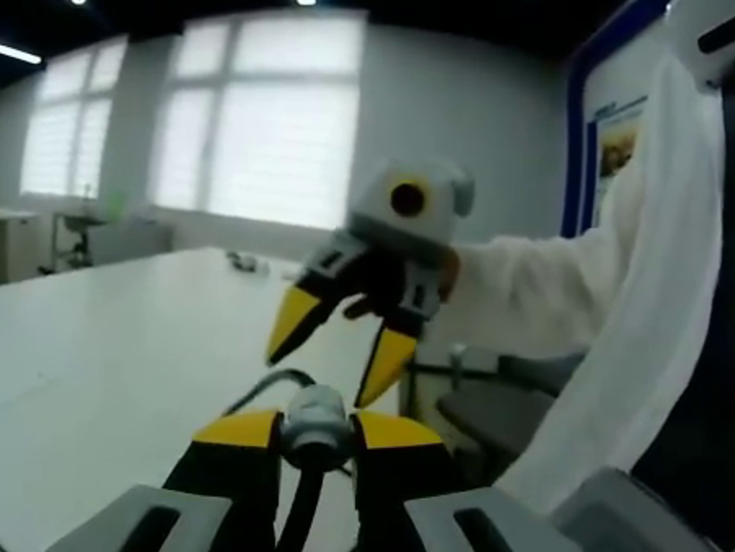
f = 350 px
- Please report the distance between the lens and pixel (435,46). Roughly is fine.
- ~84 in.
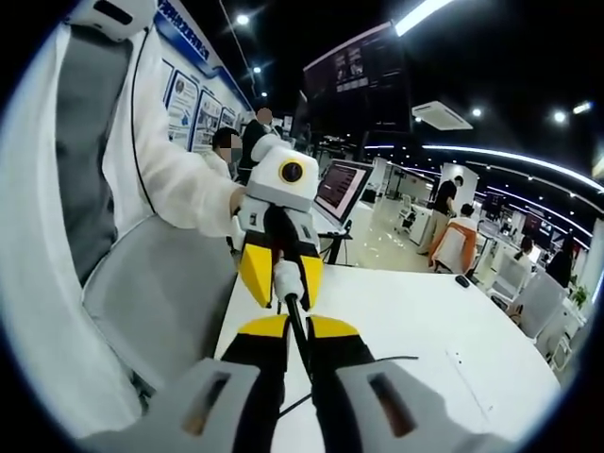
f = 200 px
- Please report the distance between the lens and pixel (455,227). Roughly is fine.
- ~82 in.
